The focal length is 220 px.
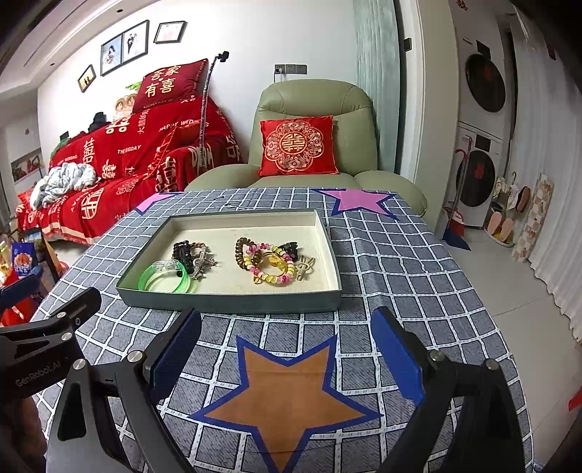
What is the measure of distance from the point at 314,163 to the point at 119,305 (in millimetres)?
1037

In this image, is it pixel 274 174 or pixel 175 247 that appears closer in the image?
pixel 175 247

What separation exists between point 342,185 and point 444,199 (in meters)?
0.82

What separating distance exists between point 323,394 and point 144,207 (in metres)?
0.63

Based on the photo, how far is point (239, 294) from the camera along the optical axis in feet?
0.76

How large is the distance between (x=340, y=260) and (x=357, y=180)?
2.722ft

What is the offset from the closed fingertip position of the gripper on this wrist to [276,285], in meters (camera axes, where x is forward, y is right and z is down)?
(0.162, -0.012, 0.011)

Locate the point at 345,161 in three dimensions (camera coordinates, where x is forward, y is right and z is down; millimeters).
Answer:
(1155, 340, -489)

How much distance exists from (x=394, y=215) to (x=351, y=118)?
98.4 centimetres

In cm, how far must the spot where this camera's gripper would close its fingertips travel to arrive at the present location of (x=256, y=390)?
10.9

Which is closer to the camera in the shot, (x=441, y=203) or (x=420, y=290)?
(x=420, y=290)

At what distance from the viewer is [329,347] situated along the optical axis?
0.21m

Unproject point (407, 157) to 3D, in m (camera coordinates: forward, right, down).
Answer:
(1.119, 0.739, -0.549)

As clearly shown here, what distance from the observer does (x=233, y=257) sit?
1.126 feet

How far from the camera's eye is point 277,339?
225mm

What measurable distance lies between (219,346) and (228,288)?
88 mm

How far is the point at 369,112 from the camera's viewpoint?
3.759 ft

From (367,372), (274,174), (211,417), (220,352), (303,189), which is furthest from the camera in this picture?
(274,174)

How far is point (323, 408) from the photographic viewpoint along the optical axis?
15.9 cm

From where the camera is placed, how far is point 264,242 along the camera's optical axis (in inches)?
14.87

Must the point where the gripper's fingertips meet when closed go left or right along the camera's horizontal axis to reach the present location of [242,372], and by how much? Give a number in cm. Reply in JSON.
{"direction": "left", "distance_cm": 4.3}

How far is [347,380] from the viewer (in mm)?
181

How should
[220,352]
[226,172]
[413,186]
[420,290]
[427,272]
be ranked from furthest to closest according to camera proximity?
[226,172] → [413,186] → [427,272] → [420,290] → [220,352]

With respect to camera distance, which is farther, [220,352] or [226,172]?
[226,172]

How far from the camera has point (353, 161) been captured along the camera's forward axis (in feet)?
3.80

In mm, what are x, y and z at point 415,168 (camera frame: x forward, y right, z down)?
(1057, 744, -457)

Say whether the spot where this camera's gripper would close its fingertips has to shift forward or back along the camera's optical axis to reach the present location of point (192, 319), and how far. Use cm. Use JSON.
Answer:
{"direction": "back", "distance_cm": 3.1}
